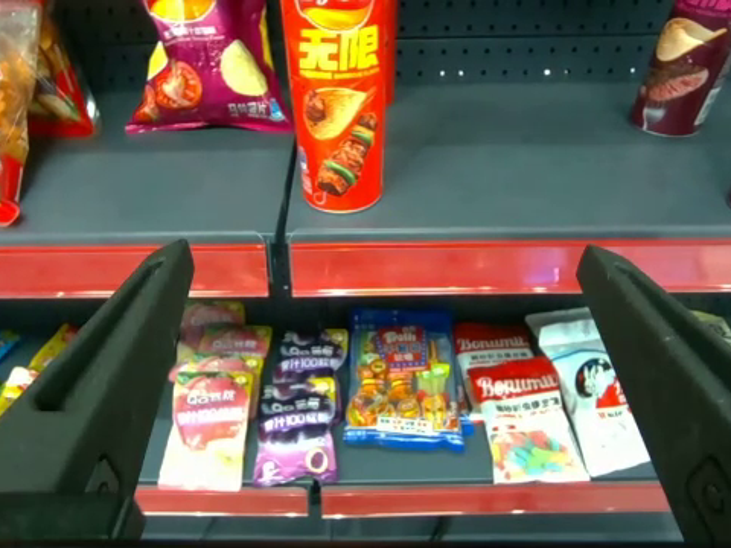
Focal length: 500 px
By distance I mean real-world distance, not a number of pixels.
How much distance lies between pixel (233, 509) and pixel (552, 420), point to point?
0.435 metres
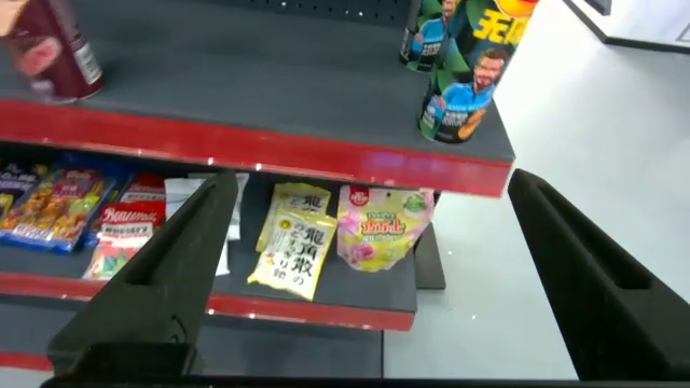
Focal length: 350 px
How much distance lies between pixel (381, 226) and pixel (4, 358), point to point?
1.132 metres
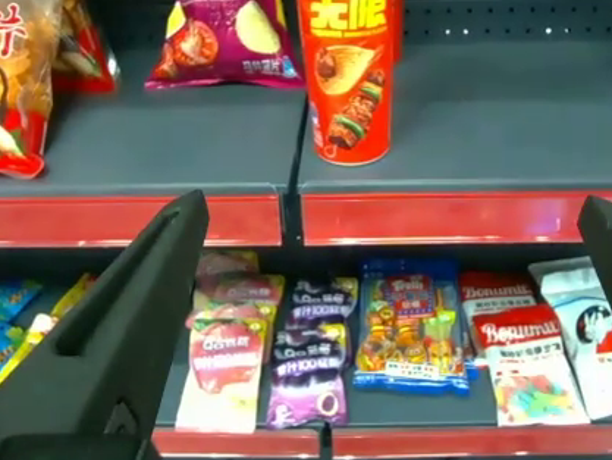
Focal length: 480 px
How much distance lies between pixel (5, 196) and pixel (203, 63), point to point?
0.213 metres
